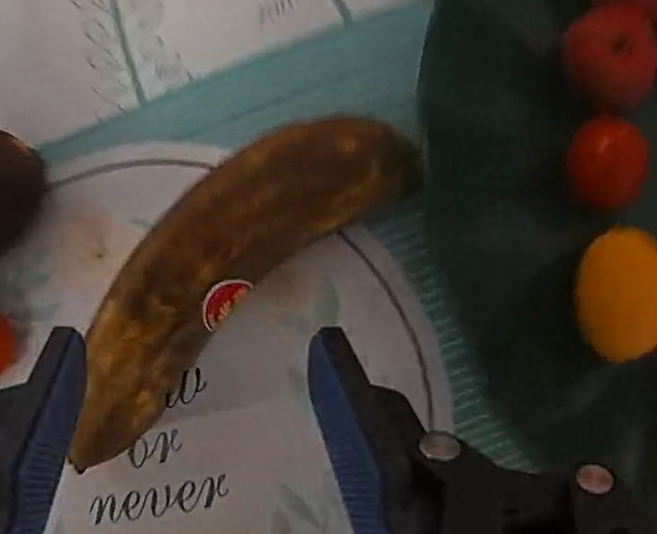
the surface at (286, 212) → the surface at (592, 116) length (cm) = 10.5
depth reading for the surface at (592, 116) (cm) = 16.0
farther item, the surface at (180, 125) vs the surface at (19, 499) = surface at (180, 125)
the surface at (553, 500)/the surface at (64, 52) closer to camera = surface at (553, 500)
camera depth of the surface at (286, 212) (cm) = 14.6
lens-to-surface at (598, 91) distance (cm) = 14.8
